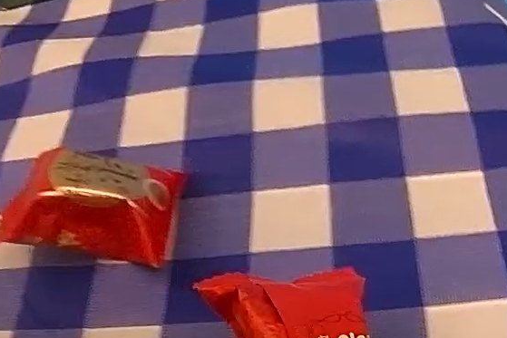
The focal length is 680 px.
Prompt: Does the red-wrapped candy @ x=104, y=206 come in narrower than 2cm?
Response: No.

Prompt: When the red-wrapped candy @ x=104, y=206 is moved to the plain red snack packet @ x=306, y=328, does it go right or left in the photo?
Response: right

Prompt: From the camera's viewpoint, does the plain red snack packet @ x=306, y=328 sit closer or farther than the red-wrapped candy @ x=104, y=206?
Response: closer

Prompt: Tell me whether the red-wrapped candy @ x=104, y=206 needs to go down or up in the image to reach the plain red snack packet @ x=306, y=328.
Response: down

